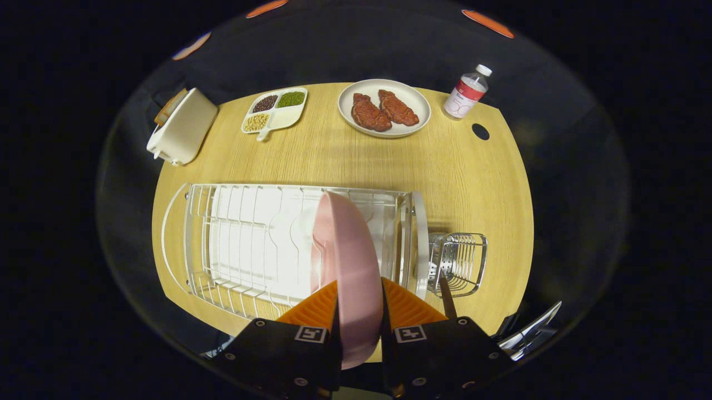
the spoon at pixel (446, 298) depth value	0.16 m.
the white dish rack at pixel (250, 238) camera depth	0.28 m.
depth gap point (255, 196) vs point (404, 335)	0.22 m.
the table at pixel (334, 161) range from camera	0.31 m.
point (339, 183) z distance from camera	0.31 m.
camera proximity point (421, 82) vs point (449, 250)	Point (449, 250).
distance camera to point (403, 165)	0.32 m.
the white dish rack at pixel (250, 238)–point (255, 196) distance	0.09 m.
